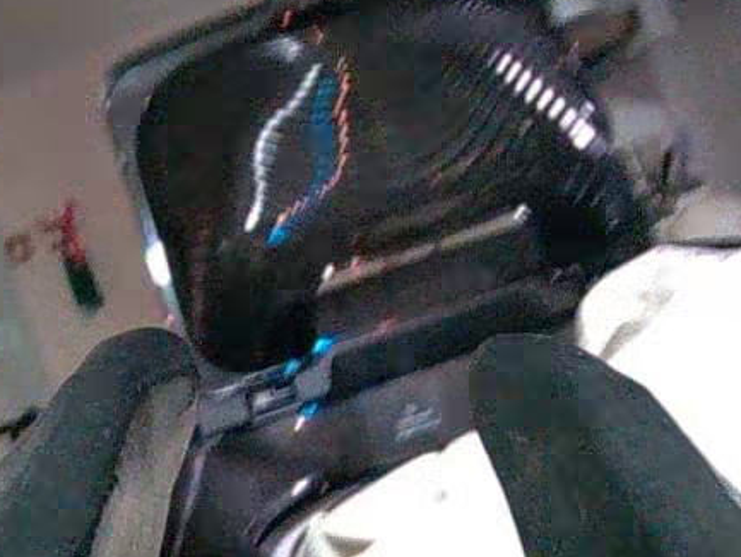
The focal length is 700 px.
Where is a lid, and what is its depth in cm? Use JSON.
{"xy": [324, 144], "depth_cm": 60.8}
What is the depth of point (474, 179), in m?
0.618
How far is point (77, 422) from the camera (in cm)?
7.2
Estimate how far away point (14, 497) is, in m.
0.064
